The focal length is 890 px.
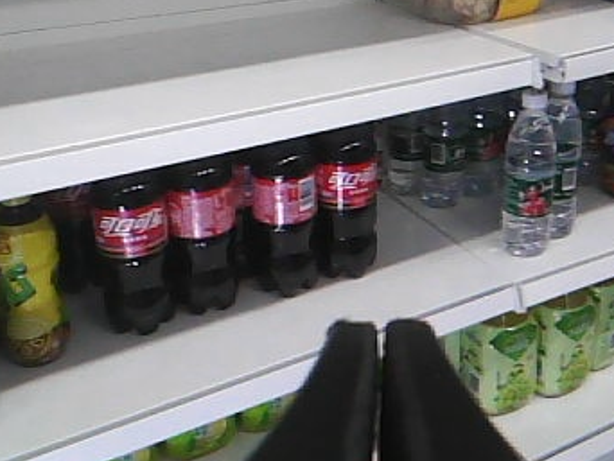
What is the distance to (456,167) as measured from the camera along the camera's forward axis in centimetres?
129.9

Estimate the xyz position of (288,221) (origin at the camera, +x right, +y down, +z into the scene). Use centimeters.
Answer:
(-2.3, -1.0, 105.2)

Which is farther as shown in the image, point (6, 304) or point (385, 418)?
point (6, 304)

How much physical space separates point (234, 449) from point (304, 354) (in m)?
0.302

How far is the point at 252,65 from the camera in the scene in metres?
0.969

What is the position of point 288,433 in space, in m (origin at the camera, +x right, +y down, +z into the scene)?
(-0.002, 0.020, 0.089)

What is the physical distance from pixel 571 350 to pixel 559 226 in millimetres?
202

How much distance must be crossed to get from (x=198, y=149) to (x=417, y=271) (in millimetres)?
431

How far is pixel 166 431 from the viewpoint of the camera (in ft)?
3.065

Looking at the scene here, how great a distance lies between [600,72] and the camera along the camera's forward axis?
99.4 centimetres

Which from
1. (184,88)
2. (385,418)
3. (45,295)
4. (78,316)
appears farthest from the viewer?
(78,316)

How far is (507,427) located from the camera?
1254 mm

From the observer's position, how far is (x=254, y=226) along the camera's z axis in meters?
1.077

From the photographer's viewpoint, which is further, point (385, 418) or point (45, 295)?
point (45, 295)

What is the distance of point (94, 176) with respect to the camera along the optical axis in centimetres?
78.8

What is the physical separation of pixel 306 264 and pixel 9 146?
1.356ft

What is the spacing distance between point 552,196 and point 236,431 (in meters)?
0.538

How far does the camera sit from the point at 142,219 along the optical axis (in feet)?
3.226

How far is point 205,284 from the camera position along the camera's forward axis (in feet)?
3.466

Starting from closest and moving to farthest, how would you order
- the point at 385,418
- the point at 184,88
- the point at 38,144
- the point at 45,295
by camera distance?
1. the point at 385,418
2. the point at 38,144
3. the point at 184,88
4. the point at 45,295

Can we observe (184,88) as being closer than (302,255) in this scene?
Yes

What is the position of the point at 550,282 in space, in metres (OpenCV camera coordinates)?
(0.313, 0.068, 1.135)

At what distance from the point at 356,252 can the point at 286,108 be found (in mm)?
313
